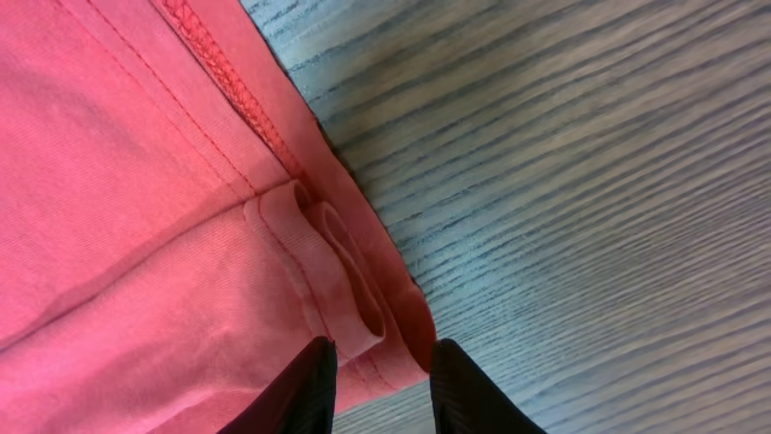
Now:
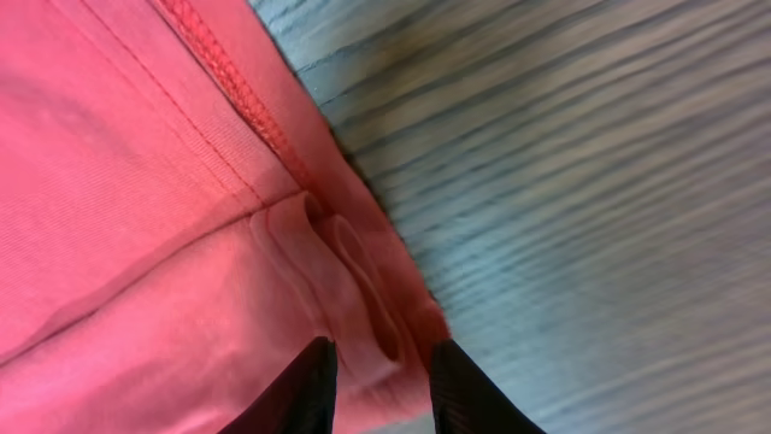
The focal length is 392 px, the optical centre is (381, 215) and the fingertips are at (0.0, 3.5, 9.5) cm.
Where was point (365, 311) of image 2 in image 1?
[351, 291]
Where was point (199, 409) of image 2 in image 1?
[194, 387]
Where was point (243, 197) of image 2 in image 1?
[237, 186]
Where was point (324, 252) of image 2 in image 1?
[313, 236]
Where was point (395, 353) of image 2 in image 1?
[379, 330]
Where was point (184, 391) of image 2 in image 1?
[180, 371]
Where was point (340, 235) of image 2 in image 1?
[327, 221]
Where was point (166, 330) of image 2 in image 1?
[163, 313]
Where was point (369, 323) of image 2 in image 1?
[354, 302]
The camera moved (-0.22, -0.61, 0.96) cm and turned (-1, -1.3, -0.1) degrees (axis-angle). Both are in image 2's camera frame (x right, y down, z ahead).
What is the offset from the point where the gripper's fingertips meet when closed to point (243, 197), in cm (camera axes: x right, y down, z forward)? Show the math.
Match in image 1: (237, 186)
Lens distortion: small
With the camera's turn undone = (237, 186) rotated by (1, 1.3, 0.1) degrees = (247, 179)
Parallax in y = 179 − 197 = -18 px
Pixels from centre = 179 − 215 = -36 px
Depth = (focal length × move down − pixels from centre × move ahead) ÷ parallax = (392 × (-0.61) − (-36) × 0.96) ÷ (-18) = (-239.12 − (-34.56)) ÷ (-18) = -204.56 ÷ (-18) = 11.4 cm
Right of the camera = (x − centre x) × depth ÷ focal length = (243 − 381) × 11.4 ÷ 392 = -4.0 cm
Down from the camera = (y − centre y) × depth ÷ focal length = (197 − 215) × 11.4 ÷ 392 = -0.5 cm
Offset = (right, down, depth) − fingertips = (-4.0, -0.5, 11.4) − (0.0, 3.5, 9.5) = (-4.0, -4.0, 1.9) cm
Would the fingertips close on that exact spot? no
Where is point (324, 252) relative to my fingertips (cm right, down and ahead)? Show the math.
Match in image 1: (313, 236)
Lens distortion: small
With the camera's turn undone = (313, 236) rotated by (1, 1.3, 0.1) degrees = (322, 229)
Parallax in y = 229 − 252 = -23 px
Pixels from centre = 229 − 215 = 14 px
Depth = (focal length × move down − pixels from centre × move ahead) ÷ parallax = (392 × (-0.61) − 14 × 0.96) ÷ (-23) = (-239.12 − 13.44) ÷ (-23) = -252.56 ÷ (-23) = 11.0 cm
Right of the camera = (x − centre x) × depth ÷ focal length = (324 − 381) × 11.0 ÷ 392 = -1.6 cm
Down from the camera = (y − centre y) × depth ÷ focal length = (252 − 215) × 11.0 ÷ 392 = 1.0 cm
Offset = (right, down, depth) − fingertips = (-1.6, 1.0, 11.0) − (0.0, 3.5, 9.5) = (-1.6, -2.5, 1.5) cm
Would the fingertips close on that exact spot? no
